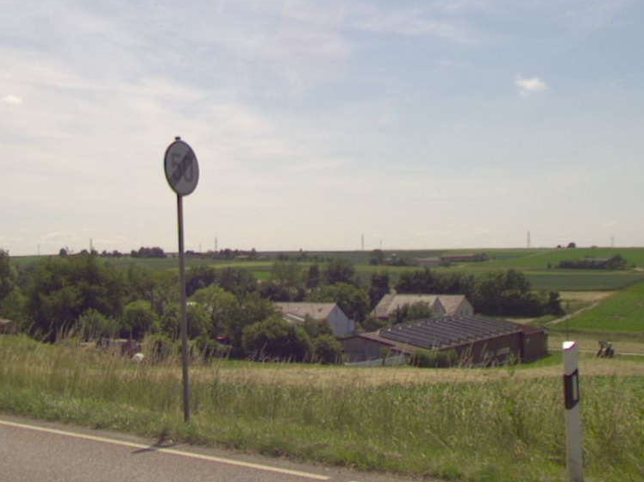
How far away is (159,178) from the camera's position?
8.76m

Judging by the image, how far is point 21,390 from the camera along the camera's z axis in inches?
491

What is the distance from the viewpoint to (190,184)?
30.9 ft

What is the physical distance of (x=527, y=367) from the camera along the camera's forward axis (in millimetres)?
9909

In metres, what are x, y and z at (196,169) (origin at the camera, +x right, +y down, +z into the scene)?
(-1.42, -0.78, 9.55)

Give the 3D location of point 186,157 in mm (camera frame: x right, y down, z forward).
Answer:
(-1515, -900, 9427)

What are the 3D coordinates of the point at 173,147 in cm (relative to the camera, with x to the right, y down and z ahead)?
(-162, -99, 925)

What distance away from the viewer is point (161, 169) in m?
8.82

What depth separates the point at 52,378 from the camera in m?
12.6

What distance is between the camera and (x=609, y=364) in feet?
29.2

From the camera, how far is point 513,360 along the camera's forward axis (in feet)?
32.1

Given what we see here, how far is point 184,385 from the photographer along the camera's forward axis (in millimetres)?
11614
